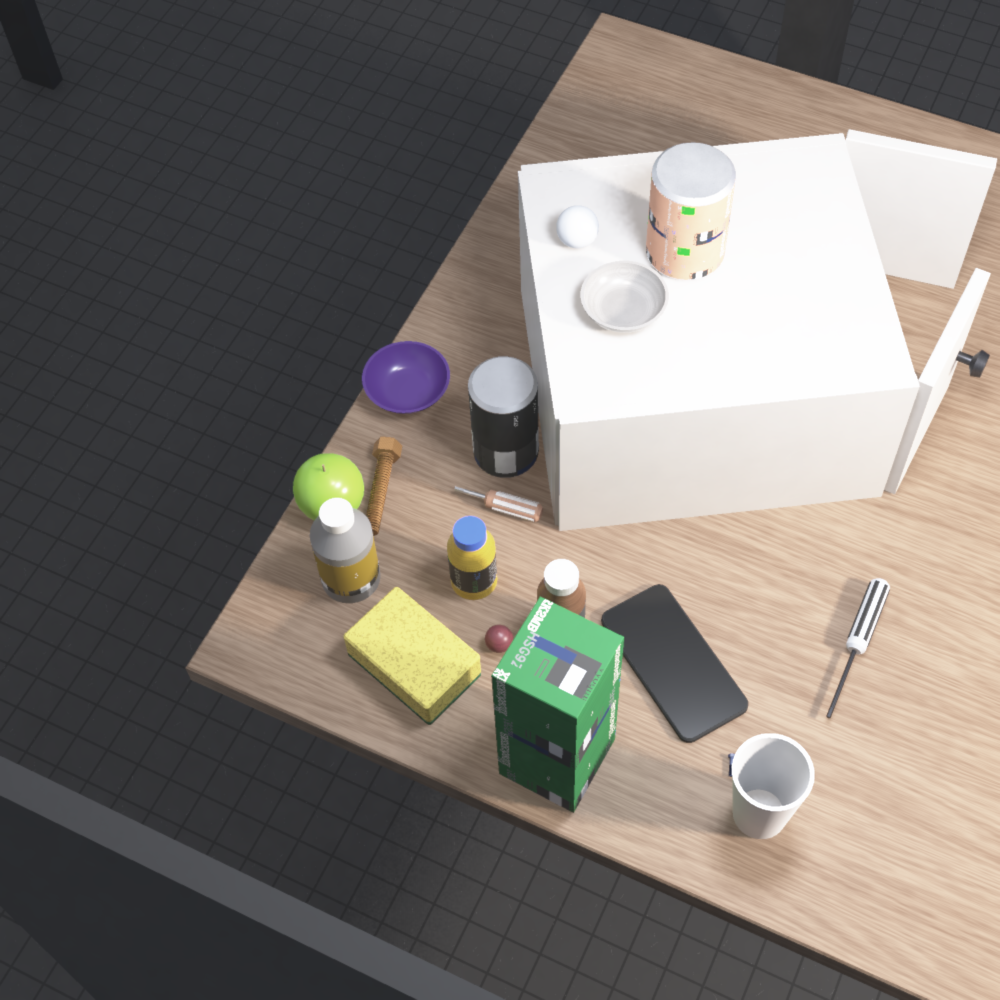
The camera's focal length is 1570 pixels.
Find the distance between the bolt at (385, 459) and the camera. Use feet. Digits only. 5.1
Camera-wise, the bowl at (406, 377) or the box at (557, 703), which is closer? box
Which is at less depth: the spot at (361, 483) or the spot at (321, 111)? spot at (361, 483)
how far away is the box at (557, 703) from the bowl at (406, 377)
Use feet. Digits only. 1.7
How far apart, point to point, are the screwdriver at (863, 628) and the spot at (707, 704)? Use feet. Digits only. 0.5
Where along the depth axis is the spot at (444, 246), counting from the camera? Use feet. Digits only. 9.6
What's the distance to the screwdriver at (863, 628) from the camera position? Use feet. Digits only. 4.7
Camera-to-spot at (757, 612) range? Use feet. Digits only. 4.9
